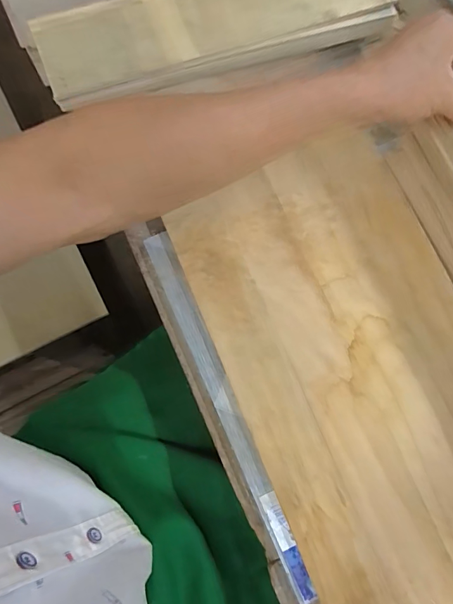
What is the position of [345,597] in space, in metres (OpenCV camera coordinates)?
(0.106, 0.263, 0.304)

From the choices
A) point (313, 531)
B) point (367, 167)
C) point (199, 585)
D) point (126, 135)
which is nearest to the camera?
point (126, 135)

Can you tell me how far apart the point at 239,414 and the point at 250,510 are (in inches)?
3.70

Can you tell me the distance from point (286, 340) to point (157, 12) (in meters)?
0.364

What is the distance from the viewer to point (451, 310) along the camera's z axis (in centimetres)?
38.1

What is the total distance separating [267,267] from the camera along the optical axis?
0.415m

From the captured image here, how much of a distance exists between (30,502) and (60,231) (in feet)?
0.596

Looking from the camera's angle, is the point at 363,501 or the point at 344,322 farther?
the point at 344,322

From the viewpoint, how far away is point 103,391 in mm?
453

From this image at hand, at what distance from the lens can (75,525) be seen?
0.914ft

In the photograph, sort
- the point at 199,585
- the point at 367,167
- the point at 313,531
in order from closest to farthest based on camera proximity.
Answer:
the point at 313,531
the point at 199,585
the point at 367,167

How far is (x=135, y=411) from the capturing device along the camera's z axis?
1.447 ft

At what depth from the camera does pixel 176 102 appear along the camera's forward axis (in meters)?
0.279

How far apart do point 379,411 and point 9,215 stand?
334 mm

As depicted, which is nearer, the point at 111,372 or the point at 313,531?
the point at 313,531

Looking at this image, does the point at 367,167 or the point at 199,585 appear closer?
the point at 199,585

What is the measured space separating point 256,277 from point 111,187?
0.180 m

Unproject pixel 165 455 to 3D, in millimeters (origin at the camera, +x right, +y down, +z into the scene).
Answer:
(-67, 174, 425)

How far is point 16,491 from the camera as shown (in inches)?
10.09

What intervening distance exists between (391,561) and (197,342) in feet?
0.912

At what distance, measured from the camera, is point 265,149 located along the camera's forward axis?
0.976 ft

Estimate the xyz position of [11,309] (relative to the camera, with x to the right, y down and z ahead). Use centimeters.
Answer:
(-38.7, 2.1, 75.5)

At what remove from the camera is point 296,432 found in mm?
357
